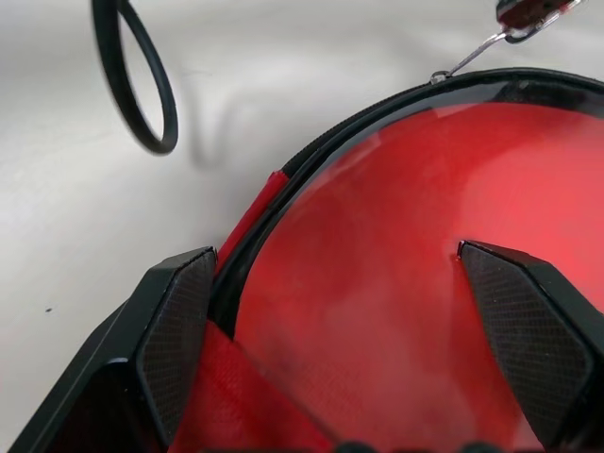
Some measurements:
depth reading for pixel (x=193, y=305): 8.1 centimetres
deeper of pixel (x=203, y=123) and pixel (x=466, y=397): pixel (x=203, y=123)
camera-nearest of pixel (x=232, y=125) and pixel (x=165, y=371): pixel (x=165, y=371)
